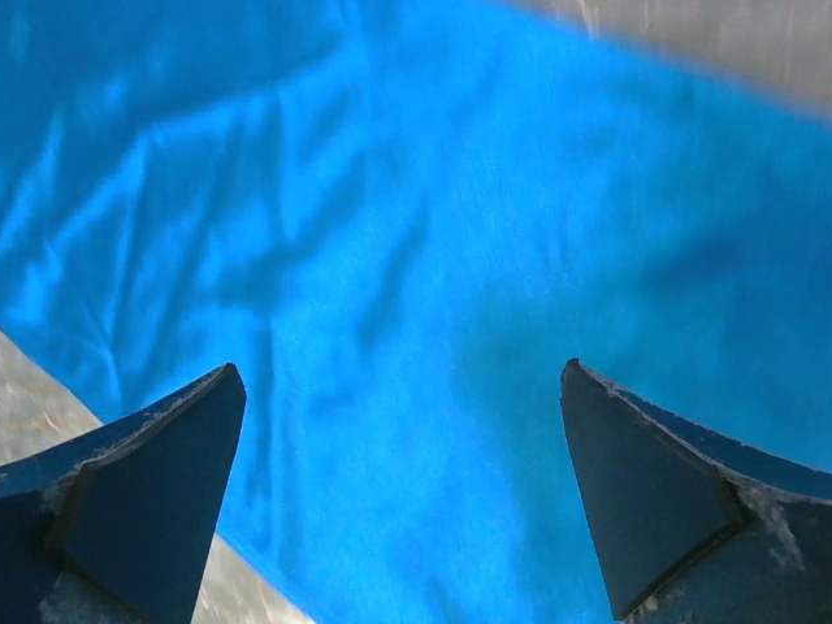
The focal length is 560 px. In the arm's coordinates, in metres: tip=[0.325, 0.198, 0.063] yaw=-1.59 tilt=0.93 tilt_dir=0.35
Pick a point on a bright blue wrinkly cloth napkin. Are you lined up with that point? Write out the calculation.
Bright blue wrinkly cloth napkin: pixel (391, 200)
Going straight down, the gripper lands at: (465, 356)
Gap right in the image ~ -0.028 m
Gap up in the image ~ 0.055 m
Image right, in the arm's axes = (cos(yaw), sin(yaw)) = (cos(-1.59), sin(-1.59)) = (-0.019, -1.000)
Image up, in the arm's axes = (-sin(yaw), cos(yaw)) = (1.000, -0.019)
Move = gap right * image right + gap up * image up = -0.028 * (-0.019, -1.000) + 0.055 * (1.000, -0.019) = (0.056, 0.027) m
Goal = tip + move = (0.325, 0.198) + (0.056, 0.027) = (0.381, 0.225) m
Length of the move = sqrt(0.056**2 + 0.027**2) = 0.062 m
Lined up (within 0.02 m)? 0.062 >= 0.02, so no
